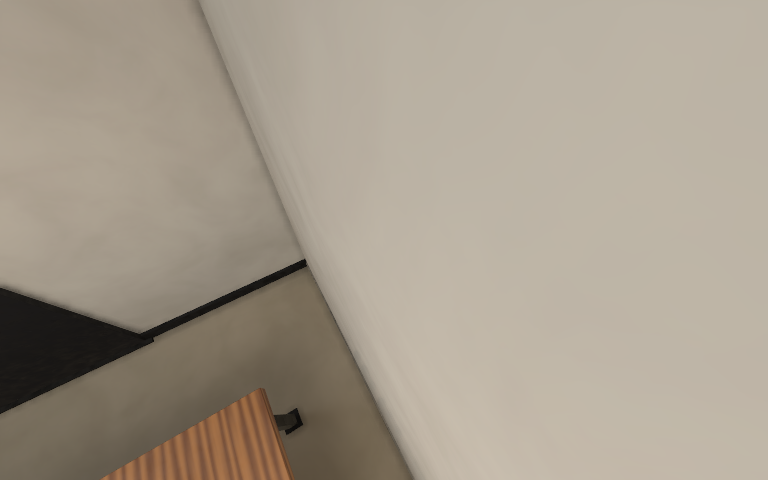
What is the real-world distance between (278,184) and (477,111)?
3.808 ft

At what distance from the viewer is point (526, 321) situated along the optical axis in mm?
104

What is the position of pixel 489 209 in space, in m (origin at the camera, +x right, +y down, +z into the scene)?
(0.036, -0.010, 0.096)

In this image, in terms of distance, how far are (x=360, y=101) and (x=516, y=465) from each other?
0.232 meters

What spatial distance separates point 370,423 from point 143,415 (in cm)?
133.9

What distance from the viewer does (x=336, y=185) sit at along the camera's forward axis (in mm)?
274

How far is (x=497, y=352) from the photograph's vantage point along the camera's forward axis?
13.2 centimetres

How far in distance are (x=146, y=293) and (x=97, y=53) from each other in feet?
4.100

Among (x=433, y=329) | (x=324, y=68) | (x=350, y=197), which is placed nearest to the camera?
(x=324, y=68)

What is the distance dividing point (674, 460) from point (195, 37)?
1.211 m

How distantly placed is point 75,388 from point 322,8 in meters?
2.624

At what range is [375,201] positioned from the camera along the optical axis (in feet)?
0.637

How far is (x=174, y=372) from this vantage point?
5.817 feet

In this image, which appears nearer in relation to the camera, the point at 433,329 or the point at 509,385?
the point at 509,385

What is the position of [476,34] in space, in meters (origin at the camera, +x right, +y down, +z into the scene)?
(0.024, -0.053, 0.072)

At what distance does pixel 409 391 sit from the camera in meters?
0.412

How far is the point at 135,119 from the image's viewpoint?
3.035 feet

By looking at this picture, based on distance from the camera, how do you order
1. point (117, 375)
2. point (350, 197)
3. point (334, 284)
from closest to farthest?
point (350, 197) < point (334, 284) < point (117, 375)

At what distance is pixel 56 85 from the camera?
0.774 meters

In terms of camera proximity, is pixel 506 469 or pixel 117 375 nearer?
pixel 506 469

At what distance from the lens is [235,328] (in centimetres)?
193.0

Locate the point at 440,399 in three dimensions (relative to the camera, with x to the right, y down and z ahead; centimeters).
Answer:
(5.4, 15.3, 26.8)

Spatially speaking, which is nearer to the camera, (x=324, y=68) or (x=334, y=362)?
(x=324, y=68)
